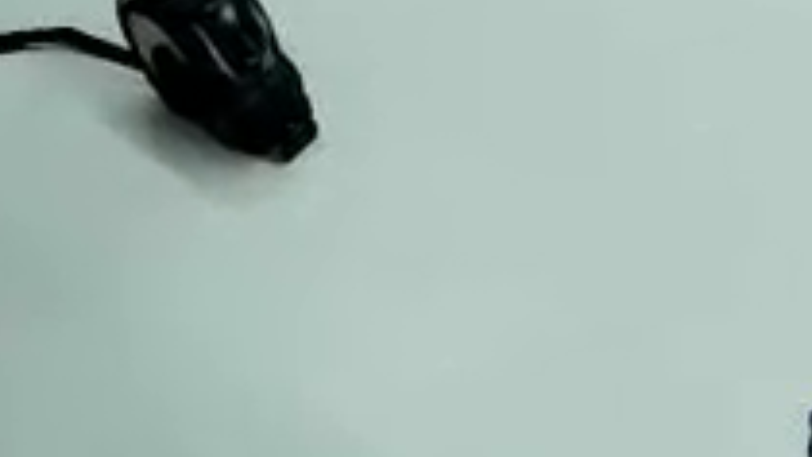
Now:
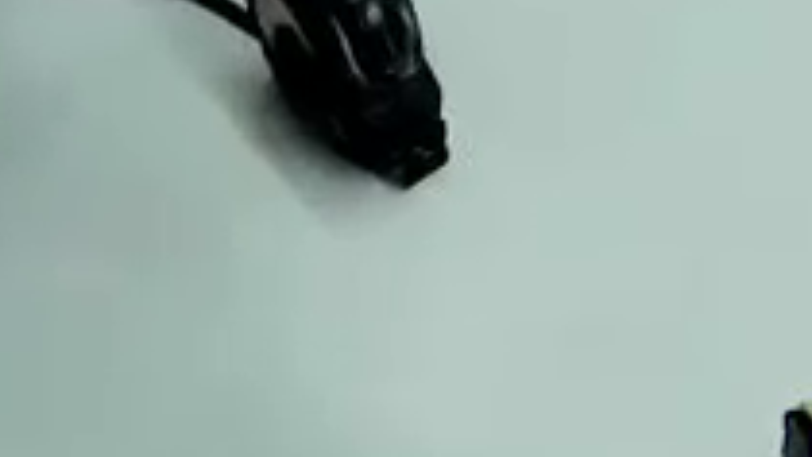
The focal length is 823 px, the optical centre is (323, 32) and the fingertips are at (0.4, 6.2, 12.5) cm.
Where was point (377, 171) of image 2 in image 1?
[259, 153]
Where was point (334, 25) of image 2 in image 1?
[198, 32]
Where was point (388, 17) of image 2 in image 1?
[242, 17]
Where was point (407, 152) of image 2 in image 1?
[282, 130]
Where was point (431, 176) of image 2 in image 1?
[306, 148]
